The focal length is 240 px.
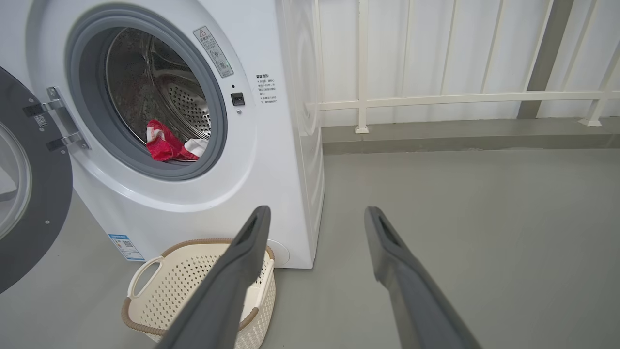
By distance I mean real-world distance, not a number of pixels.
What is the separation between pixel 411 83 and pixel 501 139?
1.598 feet

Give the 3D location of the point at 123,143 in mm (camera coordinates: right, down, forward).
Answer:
(-427, -70, 543)

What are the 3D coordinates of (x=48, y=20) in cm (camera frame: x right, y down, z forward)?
(-45.6, -27.1, 38.6)

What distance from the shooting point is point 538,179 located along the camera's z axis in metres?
0.846

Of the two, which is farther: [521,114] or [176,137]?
[521,114]

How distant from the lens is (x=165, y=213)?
0.576 metres

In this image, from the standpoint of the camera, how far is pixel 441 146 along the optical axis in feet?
3.729

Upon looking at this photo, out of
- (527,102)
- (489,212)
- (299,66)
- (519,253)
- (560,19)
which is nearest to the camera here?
(299,66)

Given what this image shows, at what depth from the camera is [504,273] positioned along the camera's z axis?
1.830ft

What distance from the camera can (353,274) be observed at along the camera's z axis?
61.0 centimetres

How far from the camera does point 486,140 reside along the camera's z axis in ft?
3.570

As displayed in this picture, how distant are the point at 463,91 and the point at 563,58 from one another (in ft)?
1.559

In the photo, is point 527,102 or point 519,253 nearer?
point 519,253

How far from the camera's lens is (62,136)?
0.478 metres

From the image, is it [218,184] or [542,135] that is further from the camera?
[542,135]

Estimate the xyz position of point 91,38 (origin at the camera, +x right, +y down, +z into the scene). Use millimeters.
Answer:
(-379, -238, 398)

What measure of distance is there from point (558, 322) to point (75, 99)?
1076 mm

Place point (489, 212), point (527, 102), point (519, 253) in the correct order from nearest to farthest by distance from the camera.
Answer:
1. point (519, 253)
2. point (489, 212)
3. point (527, 102)

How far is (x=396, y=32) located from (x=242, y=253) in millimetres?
1270

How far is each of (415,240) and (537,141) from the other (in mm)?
883

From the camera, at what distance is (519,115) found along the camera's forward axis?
1.244 metres

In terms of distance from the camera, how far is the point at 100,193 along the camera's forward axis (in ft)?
1.878

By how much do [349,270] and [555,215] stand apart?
25.93 inches
